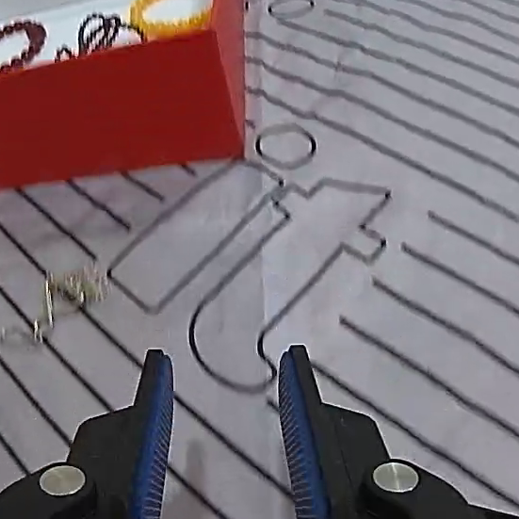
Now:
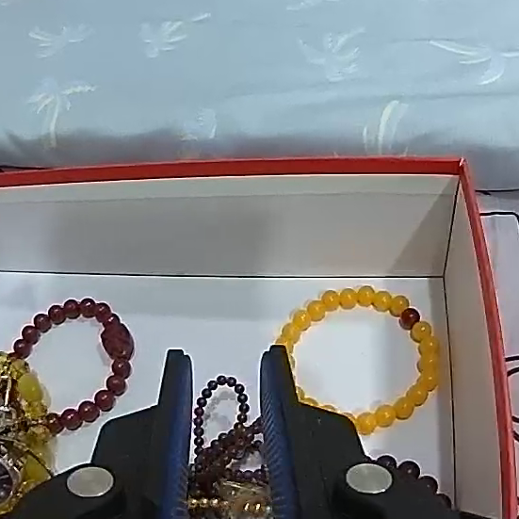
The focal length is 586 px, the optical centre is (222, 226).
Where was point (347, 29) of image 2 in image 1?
out of view
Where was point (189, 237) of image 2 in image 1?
out of view
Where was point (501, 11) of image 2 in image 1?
out of view
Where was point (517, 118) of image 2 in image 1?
out of view
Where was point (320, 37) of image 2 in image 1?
out of view
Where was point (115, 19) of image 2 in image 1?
out of view
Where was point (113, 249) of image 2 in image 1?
out of view
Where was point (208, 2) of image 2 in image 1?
out of view
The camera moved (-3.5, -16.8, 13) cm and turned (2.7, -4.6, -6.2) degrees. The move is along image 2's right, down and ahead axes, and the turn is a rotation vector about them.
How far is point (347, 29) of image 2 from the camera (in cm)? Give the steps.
Same point in image 1: out of view, so can't triangulate
Estimated depth ~ 32.0 cm
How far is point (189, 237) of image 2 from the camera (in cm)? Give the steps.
Same point in image 1: out of view, so can't triangulate
Estimated depth ~ 24.2 cm
